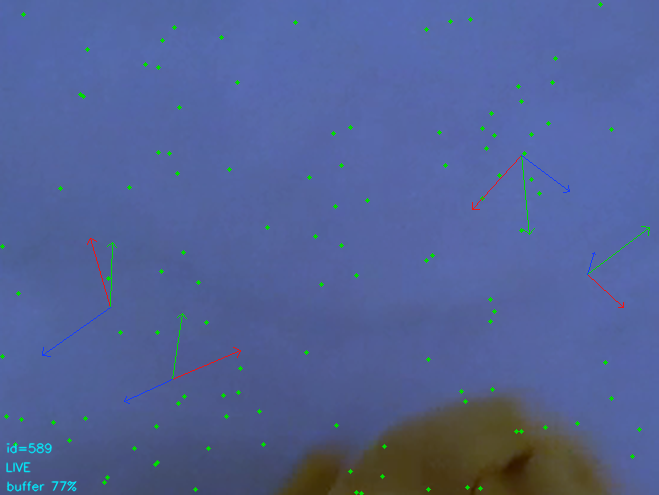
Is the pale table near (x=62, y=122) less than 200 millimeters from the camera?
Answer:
no
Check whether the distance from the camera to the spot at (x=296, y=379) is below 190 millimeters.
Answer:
no
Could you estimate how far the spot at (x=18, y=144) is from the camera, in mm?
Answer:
Roughly 339 millimeters.
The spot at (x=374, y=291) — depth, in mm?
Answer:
405 millimeters from the camera.
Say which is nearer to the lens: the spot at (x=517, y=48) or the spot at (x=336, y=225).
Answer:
Going with the spot at (x=336, y=225).
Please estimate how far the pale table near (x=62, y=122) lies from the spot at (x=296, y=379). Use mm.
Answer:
Somewhere around 133 millimeters.
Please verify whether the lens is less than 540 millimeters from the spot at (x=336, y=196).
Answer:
yes
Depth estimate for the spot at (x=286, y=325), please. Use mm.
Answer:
379 millimeters.
